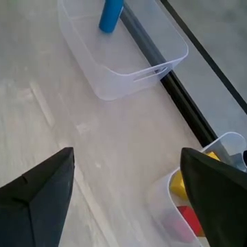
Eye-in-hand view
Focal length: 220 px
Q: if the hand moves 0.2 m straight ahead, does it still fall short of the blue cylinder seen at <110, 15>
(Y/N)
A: Y
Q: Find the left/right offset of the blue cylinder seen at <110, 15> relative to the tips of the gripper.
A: 0.002 m left
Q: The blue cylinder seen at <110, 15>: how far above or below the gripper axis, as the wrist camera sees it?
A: 0.095 m up
